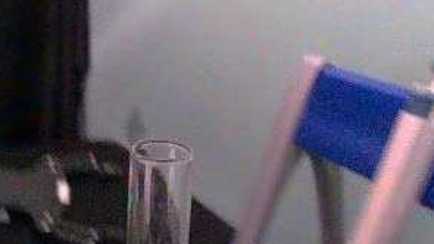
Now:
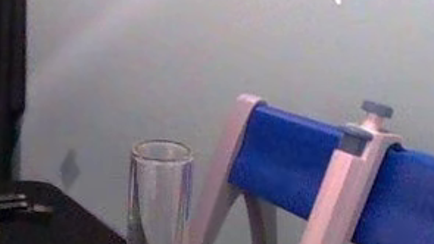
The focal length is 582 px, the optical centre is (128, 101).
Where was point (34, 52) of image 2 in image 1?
[97, 13]
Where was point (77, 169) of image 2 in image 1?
[142, 126]
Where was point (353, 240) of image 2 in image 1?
[423, 201]
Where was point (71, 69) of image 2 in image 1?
[134, 30]
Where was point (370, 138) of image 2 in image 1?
out of view
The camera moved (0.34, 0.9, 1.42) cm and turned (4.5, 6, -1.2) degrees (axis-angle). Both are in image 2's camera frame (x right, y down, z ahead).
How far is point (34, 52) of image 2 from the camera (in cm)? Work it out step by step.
Match in image 1: (97, 13)
Lens distortion: small
Without the rotation = (97, 13) rotated by (-4.5, -6, 1.2) degrees = (37, 57)
Parallax in y = 57 - 52 = 5 px, too small to triangulate
Estimated depth ≈ 108.0 cm
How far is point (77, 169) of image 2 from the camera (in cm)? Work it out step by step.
Match in image 1: (142, 126)
Lens distortion: small
Without the rotation = (142, 126) rotated by (-4.5, -6, 1.2) degrees = (80, 172)
Parallax in x = 80 - 77 = 3 px, too small to triangulate
Estimated depth ≈ 95.7 cm
